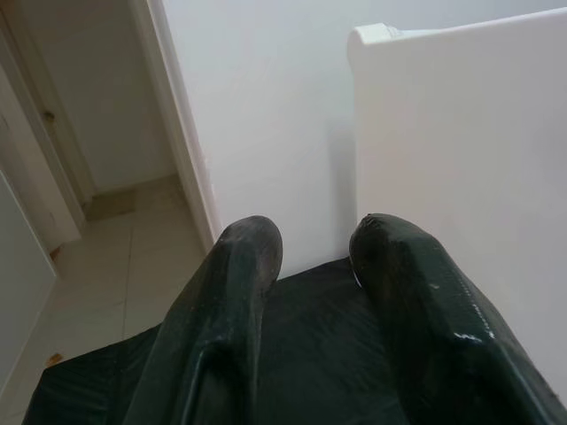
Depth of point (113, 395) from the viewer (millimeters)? 423 millimeters from the camera.
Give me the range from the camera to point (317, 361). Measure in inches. 17.0 inches or so.
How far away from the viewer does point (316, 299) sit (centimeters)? About 53.5 centimeters.
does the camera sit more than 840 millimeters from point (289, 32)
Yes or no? no
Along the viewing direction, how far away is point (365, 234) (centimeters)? It's 9.2 centimeters away.
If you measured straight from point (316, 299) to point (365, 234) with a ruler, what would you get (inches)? Close to 18.1 inches.
